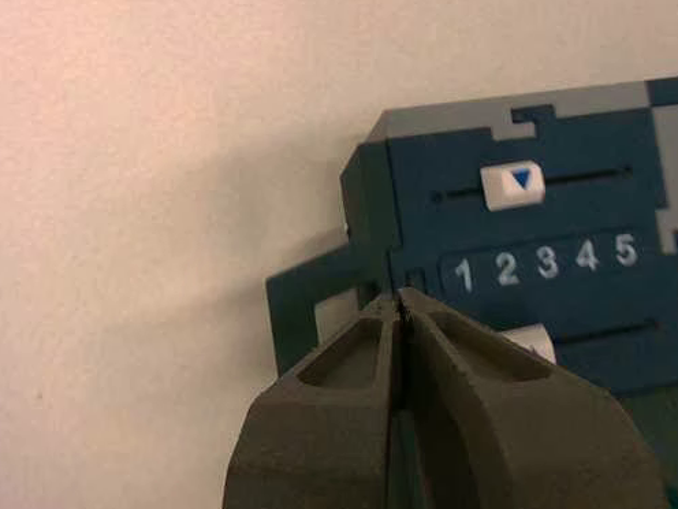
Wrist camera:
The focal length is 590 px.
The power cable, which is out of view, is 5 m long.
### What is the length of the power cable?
The power cable is 5 m long.

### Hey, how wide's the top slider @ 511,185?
Best guess: 2.0 cm.

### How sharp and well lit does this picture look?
The picture is somewhat blurry and dim, with a warm tint on the pale surface.

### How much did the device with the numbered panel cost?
Can't tell from the photo.

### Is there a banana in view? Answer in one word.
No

